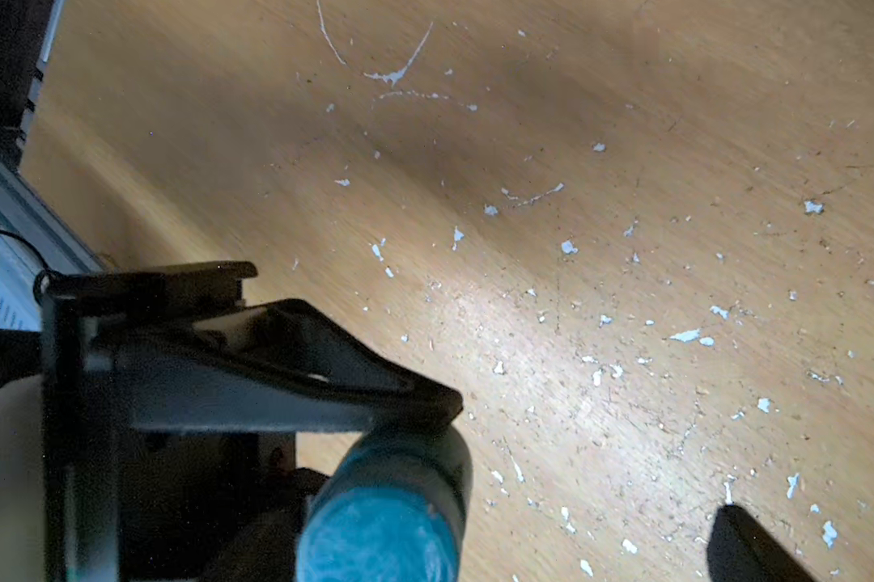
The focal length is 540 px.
| end effector approach distance the round blue lid (cm) | 0.6 |
| tool-frame planar gripper move to the round blue lid (cm; count left and down as positive) | +2.2, +1.1 |
